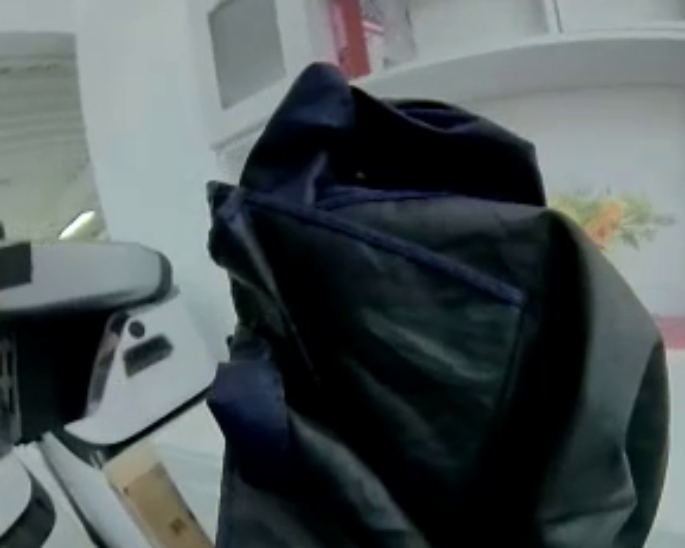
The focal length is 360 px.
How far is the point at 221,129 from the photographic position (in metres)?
0.813

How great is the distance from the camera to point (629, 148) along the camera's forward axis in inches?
23.60

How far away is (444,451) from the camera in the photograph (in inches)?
2.39

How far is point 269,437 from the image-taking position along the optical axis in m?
0.066

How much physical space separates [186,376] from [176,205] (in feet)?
1.960

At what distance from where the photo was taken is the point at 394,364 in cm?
6.7

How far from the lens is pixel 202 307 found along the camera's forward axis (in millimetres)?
1387

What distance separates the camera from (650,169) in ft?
1.905

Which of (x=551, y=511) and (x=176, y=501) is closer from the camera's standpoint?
(x=551, y=511)

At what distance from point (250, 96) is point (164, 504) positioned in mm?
866

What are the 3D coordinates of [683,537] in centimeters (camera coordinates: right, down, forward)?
(29.9, 21.5, 16.3)

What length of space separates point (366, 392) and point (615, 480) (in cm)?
5.3

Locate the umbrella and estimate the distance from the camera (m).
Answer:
(423, 411), 0.064 m

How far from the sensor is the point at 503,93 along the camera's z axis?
2.335ft

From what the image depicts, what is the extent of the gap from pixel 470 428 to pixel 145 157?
157.8 cm

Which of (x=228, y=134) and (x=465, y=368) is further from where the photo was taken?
(x=228, y=134)

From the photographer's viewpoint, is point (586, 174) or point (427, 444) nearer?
point (427, 444)

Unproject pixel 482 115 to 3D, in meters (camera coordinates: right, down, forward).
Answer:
(0.278, -0.357, 0.755)
